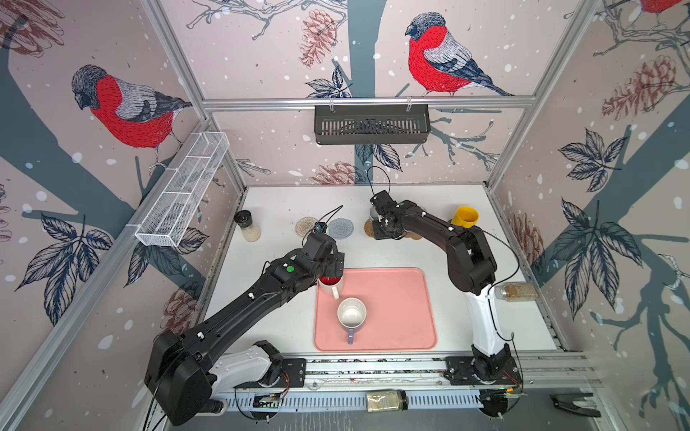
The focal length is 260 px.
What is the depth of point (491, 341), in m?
0.63
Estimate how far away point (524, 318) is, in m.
0.85
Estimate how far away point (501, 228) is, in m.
1.09
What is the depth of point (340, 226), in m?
1.08
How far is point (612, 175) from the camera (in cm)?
66.3
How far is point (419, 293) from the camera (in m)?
0.90
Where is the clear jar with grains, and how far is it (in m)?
(519, 291), 0.850 m
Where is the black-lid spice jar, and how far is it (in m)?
(243, 218), 0.974 m
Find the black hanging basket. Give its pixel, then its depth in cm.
(370, 125), 107.3 cm
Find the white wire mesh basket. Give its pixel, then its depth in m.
(210, 147), 0.938 m
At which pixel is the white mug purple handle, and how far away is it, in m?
(351, 313), 0.846 m
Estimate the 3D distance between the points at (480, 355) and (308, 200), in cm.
84.1
